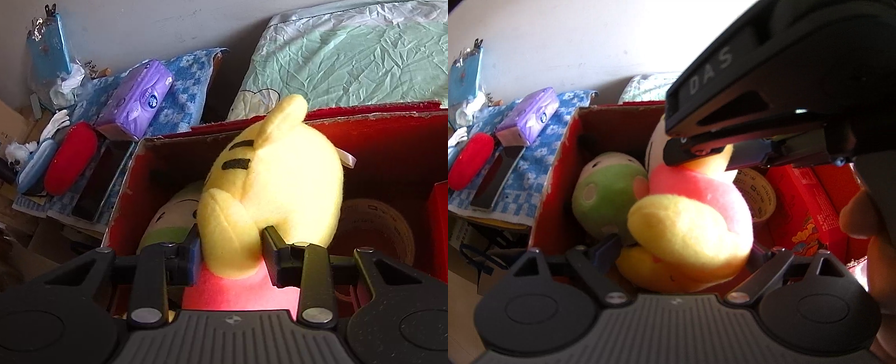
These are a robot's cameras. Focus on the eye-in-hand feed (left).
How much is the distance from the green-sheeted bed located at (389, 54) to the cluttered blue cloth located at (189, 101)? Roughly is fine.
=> About 33 cm
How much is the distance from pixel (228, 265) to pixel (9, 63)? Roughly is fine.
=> About 134 cm
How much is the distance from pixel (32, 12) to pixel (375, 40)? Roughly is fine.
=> About 92 cm
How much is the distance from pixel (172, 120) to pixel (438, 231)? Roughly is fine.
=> About 43 cm
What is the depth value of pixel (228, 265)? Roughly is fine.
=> About 12 cm
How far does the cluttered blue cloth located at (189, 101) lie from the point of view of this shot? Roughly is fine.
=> About 49 cm
